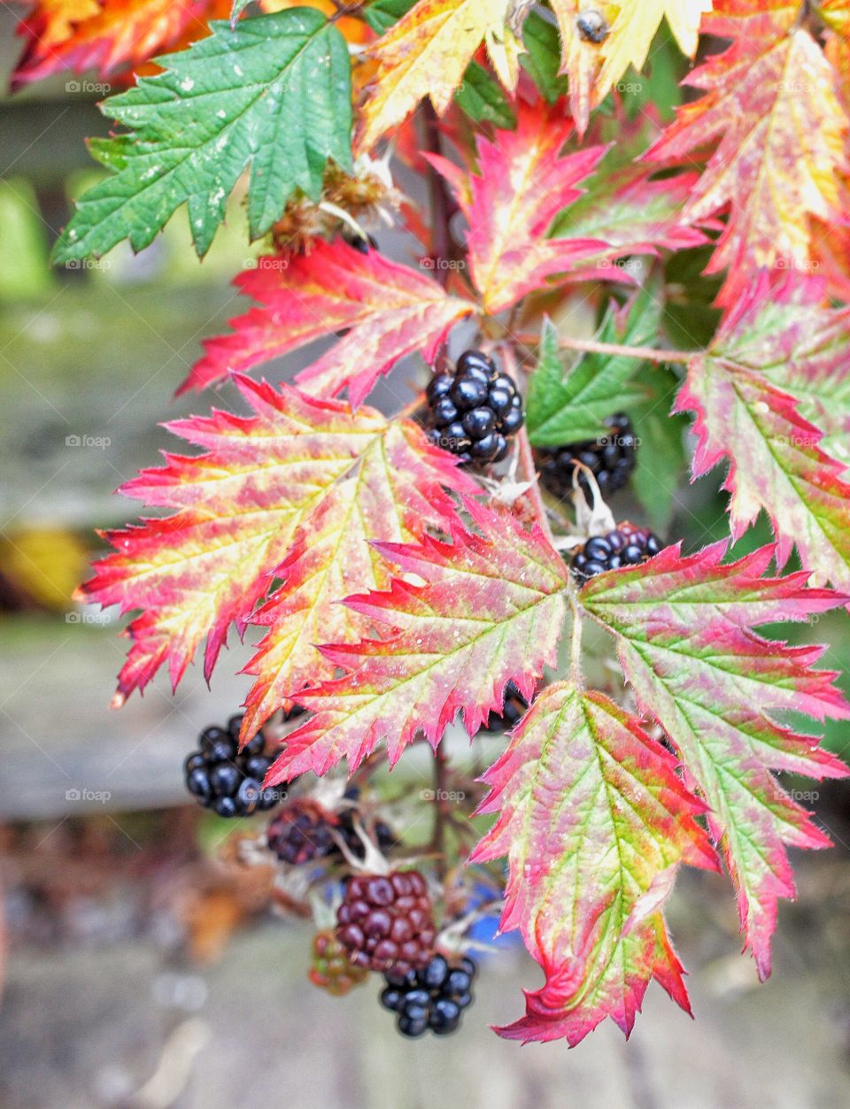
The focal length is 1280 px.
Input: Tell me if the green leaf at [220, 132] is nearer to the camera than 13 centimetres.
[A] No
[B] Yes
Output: [A] No
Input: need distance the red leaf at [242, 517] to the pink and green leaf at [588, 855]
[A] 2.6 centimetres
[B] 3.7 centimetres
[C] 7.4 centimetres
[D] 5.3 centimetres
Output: [C] 7.4 centimetres
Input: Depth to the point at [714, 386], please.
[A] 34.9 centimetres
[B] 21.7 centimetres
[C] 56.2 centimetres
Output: [B] 21.7 centimetres
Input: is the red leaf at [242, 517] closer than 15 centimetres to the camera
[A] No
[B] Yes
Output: [A] No
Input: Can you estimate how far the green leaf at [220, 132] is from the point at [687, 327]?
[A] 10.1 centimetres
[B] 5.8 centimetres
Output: [A] 10.1 centimetres
